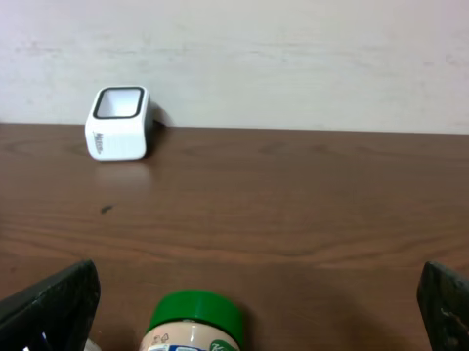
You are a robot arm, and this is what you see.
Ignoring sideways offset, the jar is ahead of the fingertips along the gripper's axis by 65mm.
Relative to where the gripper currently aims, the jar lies 36mm left and 93mm down.
